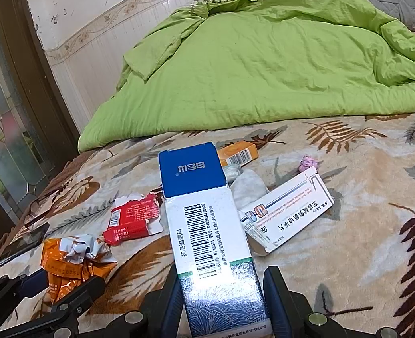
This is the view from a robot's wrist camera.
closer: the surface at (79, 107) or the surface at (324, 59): surface at (324, 59)
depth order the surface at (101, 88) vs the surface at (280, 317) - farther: surface at (101, 88)
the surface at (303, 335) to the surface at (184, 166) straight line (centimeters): 9.7
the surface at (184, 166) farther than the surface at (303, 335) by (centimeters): 6.8
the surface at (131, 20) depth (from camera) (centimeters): 92.7
